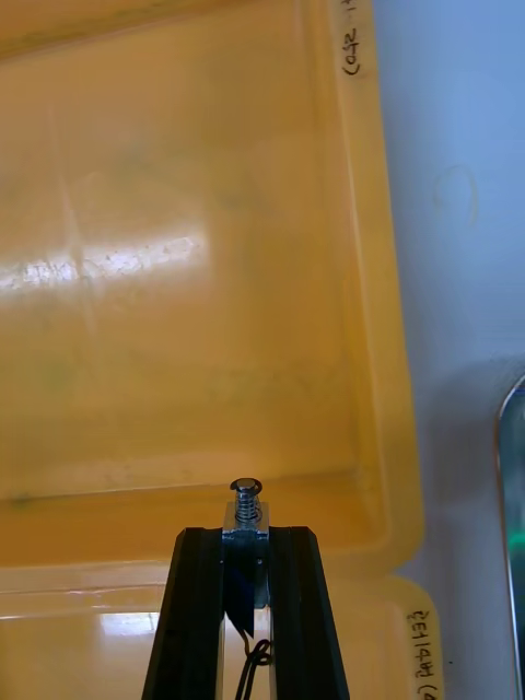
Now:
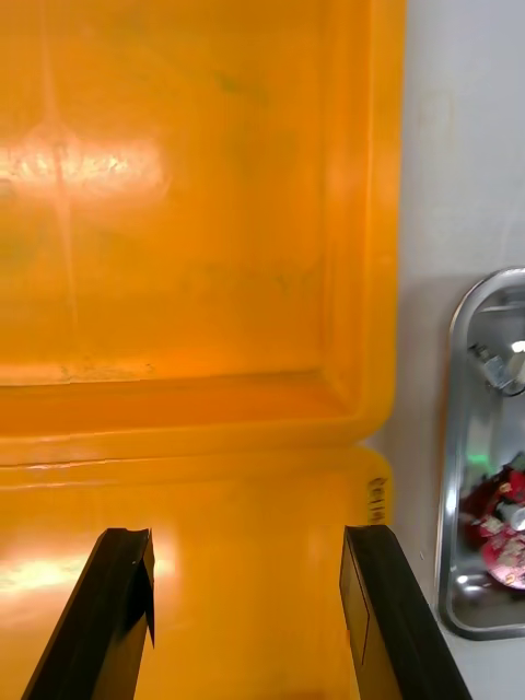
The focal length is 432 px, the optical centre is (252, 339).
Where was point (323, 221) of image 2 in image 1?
[342, 319]
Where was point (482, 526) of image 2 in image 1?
out of view
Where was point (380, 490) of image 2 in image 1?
[422, 624]
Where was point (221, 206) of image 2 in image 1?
[237, 316]
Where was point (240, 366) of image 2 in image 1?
[272, 470]
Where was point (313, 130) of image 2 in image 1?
[321, 231]
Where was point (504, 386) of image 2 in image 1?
out of view
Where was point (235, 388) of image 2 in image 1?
[266, 497]
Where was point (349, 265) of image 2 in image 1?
[365, 375]
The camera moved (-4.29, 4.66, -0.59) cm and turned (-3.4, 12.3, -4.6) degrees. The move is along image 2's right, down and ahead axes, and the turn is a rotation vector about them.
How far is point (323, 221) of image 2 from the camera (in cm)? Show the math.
Same point in image 1: (342, 319)
Lens distortion: small
Corrected for the turn = (342, 319) rotated by (3.4, -12.3, 4.6) degrees = (251, 297)
Parallax in y = 297 - 221 = 76 px
Pixels from centre = 297 - 339 = -42 px
Depth = (focal length × move down - pixels from centre × move ahead) / parallax = (432 × 4.66 - (-42) × (-0.59)) / 76 = (2013.12 - 24.78) / 76 = 1988.34 / 76 = 26.2 cm
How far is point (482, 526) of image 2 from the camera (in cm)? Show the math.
Same point in image 1: out of view, so can't triangulate
Depth ≈ 29.9 cm
